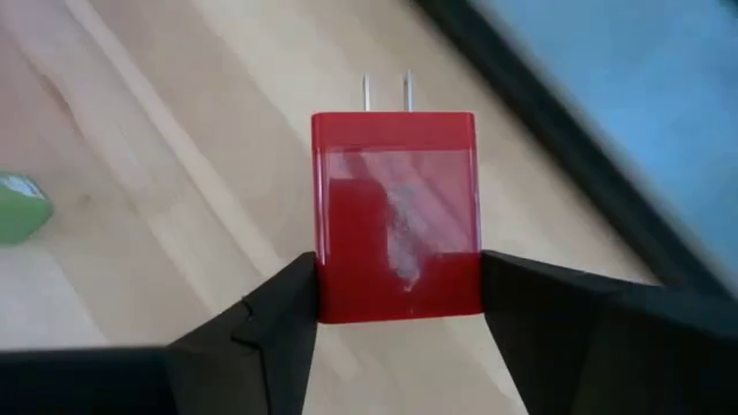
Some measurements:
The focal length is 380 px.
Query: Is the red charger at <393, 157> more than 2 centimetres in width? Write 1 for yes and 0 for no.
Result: 1
